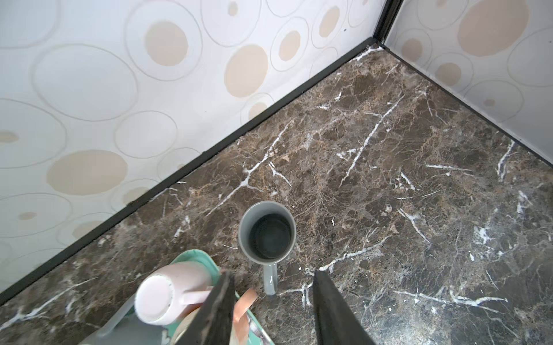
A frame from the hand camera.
the white mug at (171, 291) from fingertips, gripper axes (inches; positive means right and up and forward):
[-5.2, -6.2, 4.0]
sideways offset of the grey mug at (265, 207) from fingertips (inches; count right as positive):
-0.4
approach-axis distance from the gripper tips to the grey mug at (265, 207) (inches):
7.0
